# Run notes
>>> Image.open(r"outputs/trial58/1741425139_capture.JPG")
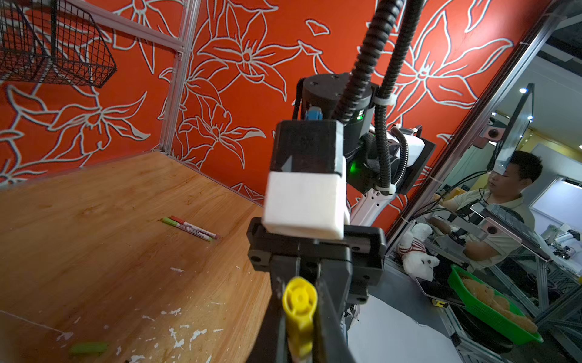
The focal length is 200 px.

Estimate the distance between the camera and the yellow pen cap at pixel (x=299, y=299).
Maybe 7.8 cm.

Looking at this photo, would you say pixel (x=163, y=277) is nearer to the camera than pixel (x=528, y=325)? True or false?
True.

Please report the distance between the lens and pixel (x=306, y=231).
Estimated at 7.6 cm.

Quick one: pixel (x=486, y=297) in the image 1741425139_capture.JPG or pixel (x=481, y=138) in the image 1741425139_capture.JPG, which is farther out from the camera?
Probably pixel (x=486, y=297) in the image 1741425139_capture.JPG.

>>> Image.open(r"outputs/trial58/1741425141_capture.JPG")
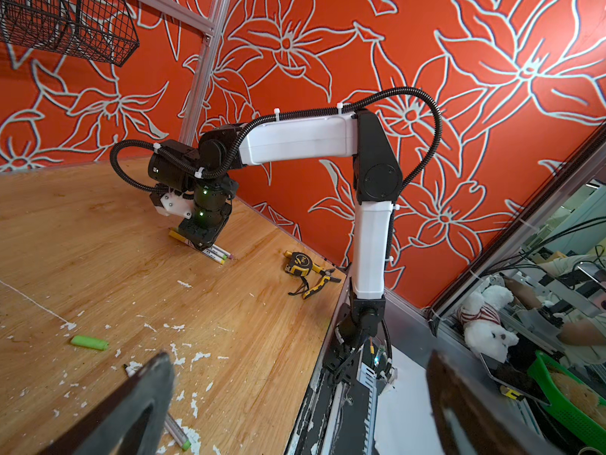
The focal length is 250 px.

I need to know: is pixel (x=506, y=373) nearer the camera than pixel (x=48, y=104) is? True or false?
False.

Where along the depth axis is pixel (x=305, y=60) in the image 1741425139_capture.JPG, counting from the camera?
It's about 71.1 cm away.

